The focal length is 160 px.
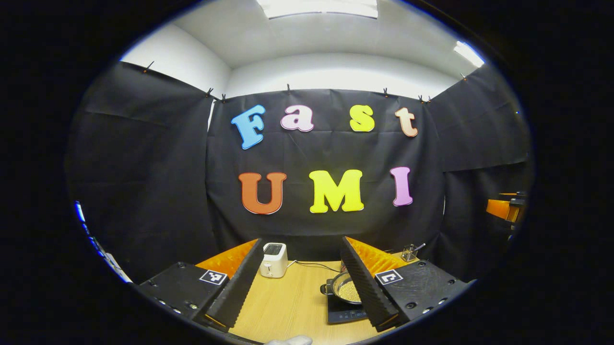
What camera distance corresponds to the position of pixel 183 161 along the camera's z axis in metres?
0.689

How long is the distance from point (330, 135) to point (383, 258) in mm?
938

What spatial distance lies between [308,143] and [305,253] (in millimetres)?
791

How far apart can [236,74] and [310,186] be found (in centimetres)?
188.2

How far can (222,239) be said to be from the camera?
866mm

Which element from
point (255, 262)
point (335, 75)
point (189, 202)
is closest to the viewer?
point (255, 262)

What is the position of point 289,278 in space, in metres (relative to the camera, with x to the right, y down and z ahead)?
(-0.080, 0.580, 0.595)

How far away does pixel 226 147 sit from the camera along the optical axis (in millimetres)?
939

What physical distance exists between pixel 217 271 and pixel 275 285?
69.2 cm

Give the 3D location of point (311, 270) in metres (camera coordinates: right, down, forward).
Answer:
(0.028, 0.581, 0.673)

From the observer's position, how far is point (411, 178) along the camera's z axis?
0.850 m

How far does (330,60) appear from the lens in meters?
1.309

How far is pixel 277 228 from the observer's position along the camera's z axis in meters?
0.878

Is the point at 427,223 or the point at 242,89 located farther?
the point at 242,89

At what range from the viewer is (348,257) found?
4.79 inches

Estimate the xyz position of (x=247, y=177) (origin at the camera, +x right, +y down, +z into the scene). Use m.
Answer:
(-0.363, 0.015, 0.911)

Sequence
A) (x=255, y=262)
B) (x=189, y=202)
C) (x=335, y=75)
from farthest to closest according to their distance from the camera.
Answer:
(x=335, y=75) → (x=189, y=202) → (x=255, y=262)

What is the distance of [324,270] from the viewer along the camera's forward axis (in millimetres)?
670

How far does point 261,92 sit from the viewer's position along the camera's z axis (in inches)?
40.57

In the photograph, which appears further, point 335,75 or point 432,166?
point 335,75

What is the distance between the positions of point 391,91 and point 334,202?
120.6 centimetres

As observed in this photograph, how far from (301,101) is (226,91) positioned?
1096mm

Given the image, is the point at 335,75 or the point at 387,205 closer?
the point at 387,205
